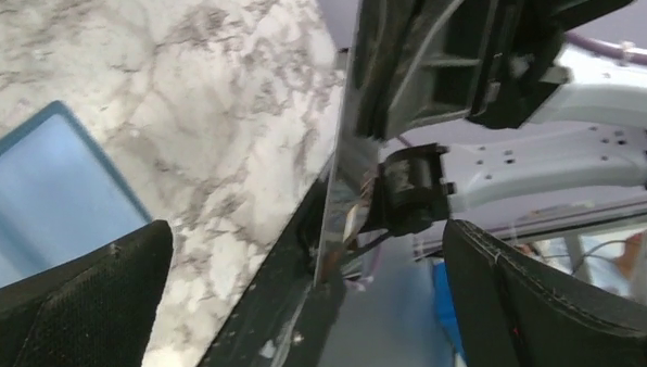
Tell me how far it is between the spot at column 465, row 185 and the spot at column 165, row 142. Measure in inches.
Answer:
11.7 in
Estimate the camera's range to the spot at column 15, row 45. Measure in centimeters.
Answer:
24.8 cm
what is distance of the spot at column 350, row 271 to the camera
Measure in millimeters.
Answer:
582 mm
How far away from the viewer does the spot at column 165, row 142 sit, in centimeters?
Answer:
33.9 cm
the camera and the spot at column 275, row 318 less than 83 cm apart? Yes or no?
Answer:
Yes
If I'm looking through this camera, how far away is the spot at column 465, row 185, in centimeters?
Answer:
48.1 cm
